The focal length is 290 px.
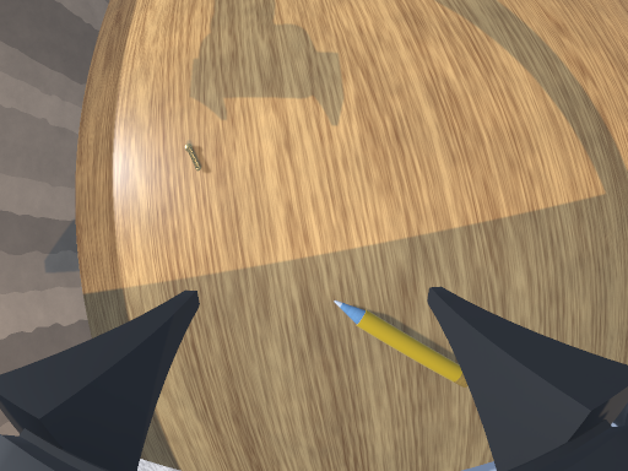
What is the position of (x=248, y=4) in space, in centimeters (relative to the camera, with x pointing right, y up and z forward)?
(-8.0, 28.1, 26.3)

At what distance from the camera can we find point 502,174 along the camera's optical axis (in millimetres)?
208

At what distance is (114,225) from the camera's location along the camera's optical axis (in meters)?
0.283

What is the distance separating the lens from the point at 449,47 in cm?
21.9

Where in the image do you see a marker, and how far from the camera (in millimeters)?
[405, 344], 205 millimeters

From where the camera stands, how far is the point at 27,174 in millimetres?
398

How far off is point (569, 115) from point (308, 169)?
278 millimetres

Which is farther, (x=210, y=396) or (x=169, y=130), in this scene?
(x=169, y=130)

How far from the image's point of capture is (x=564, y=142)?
7.63 inches

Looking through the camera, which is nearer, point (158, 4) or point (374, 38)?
point (374, 38)

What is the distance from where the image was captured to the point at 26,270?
378 millimetres

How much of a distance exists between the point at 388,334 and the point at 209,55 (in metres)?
0.337

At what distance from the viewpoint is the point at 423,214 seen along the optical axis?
221mm

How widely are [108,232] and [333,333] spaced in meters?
0.282

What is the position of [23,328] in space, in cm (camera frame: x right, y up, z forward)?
(-58.0, -18.5, 34.1)

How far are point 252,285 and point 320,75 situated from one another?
204 mm

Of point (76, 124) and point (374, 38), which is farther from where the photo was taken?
point (76, 124)

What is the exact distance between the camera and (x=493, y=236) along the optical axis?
8.20 inches

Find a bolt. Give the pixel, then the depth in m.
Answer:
(193, 157), 0.256 m
